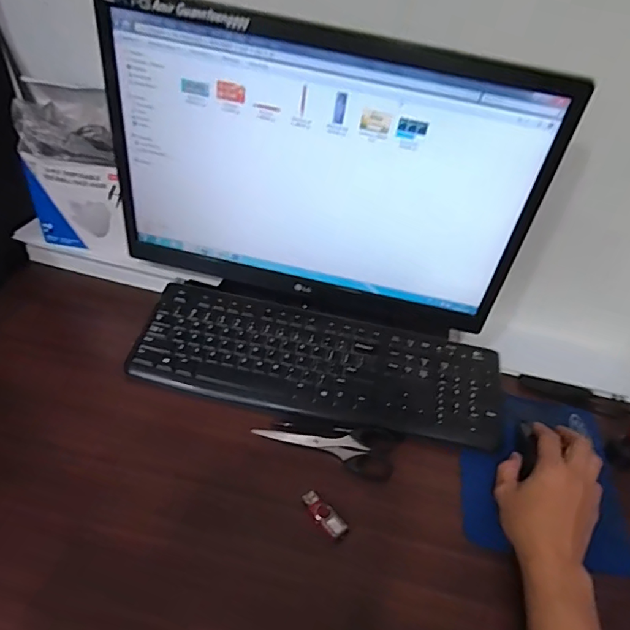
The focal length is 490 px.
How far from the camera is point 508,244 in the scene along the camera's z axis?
527 mm

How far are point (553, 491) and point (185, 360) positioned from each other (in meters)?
0.42

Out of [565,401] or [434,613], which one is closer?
[434,613]

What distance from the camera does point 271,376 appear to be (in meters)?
0.58

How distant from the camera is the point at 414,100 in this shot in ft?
1.53

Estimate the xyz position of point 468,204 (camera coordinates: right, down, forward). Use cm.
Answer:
(15.9, -11.1, 52.0)

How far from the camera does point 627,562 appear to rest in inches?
18.84

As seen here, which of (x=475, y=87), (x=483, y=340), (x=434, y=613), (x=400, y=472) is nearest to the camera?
(x=434, y=613)

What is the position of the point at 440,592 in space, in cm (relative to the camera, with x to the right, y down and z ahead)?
(11.6, 25.6, 42.5)

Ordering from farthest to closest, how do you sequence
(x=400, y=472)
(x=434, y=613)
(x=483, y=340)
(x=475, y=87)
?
(x=483, y=340), (x=400, y=472), (x=475, y=87), (x=434, y=613)

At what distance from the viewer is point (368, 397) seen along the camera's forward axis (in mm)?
566

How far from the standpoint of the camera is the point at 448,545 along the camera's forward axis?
45.8 cm

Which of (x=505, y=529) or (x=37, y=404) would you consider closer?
(x=505, y=529)

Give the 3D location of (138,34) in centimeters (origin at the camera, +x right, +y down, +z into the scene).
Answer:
(-16.1, -25.3, 48.0)

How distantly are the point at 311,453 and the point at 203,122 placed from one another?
36.0 centimetres

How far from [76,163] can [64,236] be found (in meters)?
0.12

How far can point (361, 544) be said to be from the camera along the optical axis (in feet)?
1.46

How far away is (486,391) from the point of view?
590 mm

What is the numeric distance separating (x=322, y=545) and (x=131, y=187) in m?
0.44

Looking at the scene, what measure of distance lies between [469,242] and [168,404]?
0.38 metres

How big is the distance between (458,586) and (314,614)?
139 millimetres

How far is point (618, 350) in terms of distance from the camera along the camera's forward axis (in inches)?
28.30

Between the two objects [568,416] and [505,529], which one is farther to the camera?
[568,416]
